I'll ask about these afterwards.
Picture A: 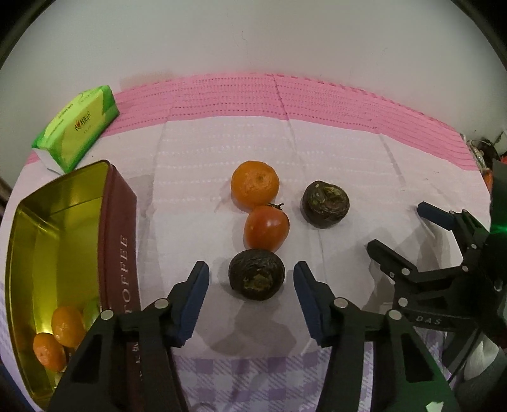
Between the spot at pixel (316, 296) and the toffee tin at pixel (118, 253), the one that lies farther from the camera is the toffee tin at pixel (118, 253).
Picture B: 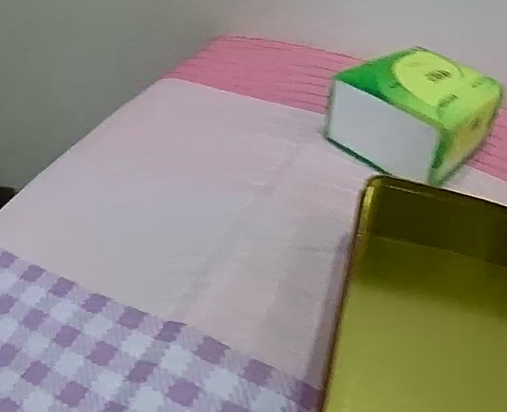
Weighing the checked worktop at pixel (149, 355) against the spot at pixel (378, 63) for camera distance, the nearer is the checked worktop at pixel (149, 355).
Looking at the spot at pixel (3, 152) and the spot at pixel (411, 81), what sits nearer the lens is the spot at pixel (411, 81).
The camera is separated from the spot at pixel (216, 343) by 23.3 cm.
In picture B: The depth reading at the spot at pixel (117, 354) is 22.7 cm.
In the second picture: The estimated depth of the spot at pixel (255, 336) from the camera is 23.7 cm.
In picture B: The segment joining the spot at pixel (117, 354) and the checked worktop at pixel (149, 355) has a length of 1.7 cm.
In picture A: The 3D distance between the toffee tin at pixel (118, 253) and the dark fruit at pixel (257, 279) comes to 9.8 cm.
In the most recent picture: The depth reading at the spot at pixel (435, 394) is 21.5 cm.
